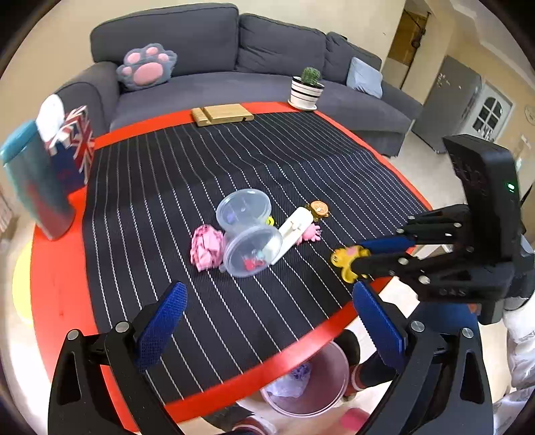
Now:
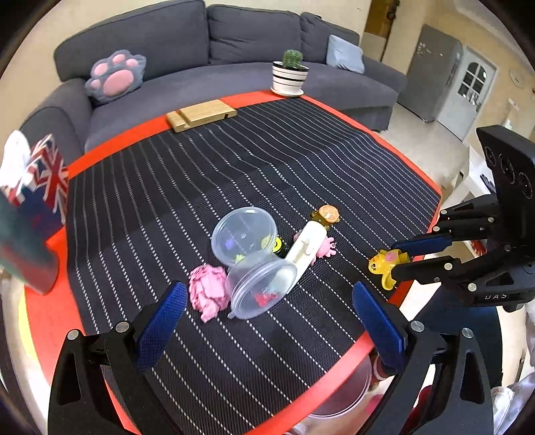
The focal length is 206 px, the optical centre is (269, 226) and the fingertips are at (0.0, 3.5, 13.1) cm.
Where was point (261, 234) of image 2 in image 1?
[258, 213]
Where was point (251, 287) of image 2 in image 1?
[241, 242]
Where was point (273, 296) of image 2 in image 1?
[260, 263]
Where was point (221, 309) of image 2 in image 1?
[214, 263]
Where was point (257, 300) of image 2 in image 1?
[245, 264]
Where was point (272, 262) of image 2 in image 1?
[263, 225]
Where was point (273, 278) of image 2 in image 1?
[262, 247]
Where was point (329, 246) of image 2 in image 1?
[315, 232]
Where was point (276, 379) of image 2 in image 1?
[252, 338]
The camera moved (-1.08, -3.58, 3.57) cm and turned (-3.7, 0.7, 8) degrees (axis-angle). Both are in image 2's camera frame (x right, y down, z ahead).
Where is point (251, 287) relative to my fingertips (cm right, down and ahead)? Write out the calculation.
Same point in image 1: (241, 242)
Lens distortion: small
With the camera's turn undone = (241, 242) rotated by (3.7, -0.7, -8) degrees = (240, 233)
Disparity in y = 233 − 287 = -54 px
Pixels from centre = 233 − 226 = 7 px
Depth = (focal length × move down − pixels from centre × move ahead) ÷ disparity = (206 × (-3.58) − 7 × 3.57) ÷ (-54) = (-737.48 − 24.99) ÷ (-54) = -762.47 ÷ (-54) = 14.1 cm
Right of the camera = (x − centre x) × depth ÷ focal length = (251 − 269) × 14.1 ÷ 206 = -1.2 cm
Down from the camera = (y − centre y) × depth ÷ focal length = (287 − 226) × 14.1 ÷ 206 = 4.2 cm
Offset = (right, down, depth) − fingertips = (-1.2, 4.2, 14.1) − (0.0, 3.5, 13.1) = (-1.2, 0.7, 1.0) cm
Would closing now pinch that exact spot? maybe
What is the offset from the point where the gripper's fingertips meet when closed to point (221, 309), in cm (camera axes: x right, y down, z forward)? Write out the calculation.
Same point in image 1: (214, 263)
Lens distortion: small
With the camera's turn undone = (214, 263) rotated by (3.7, -0.7, -8) degrees = (217, 257)
Disparity in y = 257 − 309 = -52 px
Pixels from centre = 257 − 226 = 31 px
Depth = (focal length × move down − pixels from centre × move ahead) ÷ disparity = (206 × (-3.58) − 31 × 3.57) ÷ (-52) = (-737.48 − 110.67) ÷ (-52) = -848.15 ÷ (-52) = 16.3 cm
Right of the camera ≈ -4.1 cm
Down from the camera ≈ 7.0 cm
Offset = (right, down, depth) − fingertips = (-4.1, 7.0, 16.3) − (0.0, 3.5, 13.1) = (-4.1, 3.5, 3.2) cm
Would closing now pinch that exact spot? no
